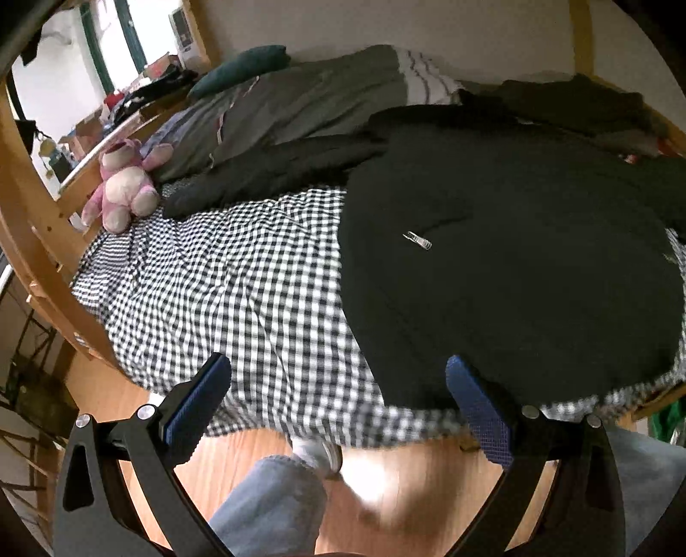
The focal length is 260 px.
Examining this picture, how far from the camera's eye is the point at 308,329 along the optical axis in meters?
0.282

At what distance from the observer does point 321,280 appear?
0.298 meters

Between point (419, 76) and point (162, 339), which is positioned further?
point (419, 76)

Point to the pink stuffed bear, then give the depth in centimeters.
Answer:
(124, 184), 50.3 centimeters

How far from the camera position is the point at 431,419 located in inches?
9.58

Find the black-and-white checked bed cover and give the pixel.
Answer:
[223,274]

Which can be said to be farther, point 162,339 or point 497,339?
point 162,339

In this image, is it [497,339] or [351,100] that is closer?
[497,339]

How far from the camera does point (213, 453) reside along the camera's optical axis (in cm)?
62.2

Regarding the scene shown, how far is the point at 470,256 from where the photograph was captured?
25.1 centimetres

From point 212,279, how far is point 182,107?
3.379 feet

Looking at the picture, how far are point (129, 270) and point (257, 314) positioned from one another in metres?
0.334

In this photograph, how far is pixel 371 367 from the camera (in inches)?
9.86

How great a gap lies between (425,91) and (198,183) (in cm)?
57.5

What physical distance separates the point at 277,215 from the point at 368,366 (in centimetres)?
26.4

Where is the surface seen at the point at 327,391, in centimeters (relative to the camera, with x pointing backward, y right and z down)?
(-27.4, -1.3, 11.7)

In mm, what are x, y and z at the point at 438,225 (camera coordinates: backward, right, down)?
(-279, 111, -67)

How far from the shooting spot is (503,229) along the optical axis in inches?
10.31

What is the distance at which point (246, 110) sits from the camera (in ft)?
1.893
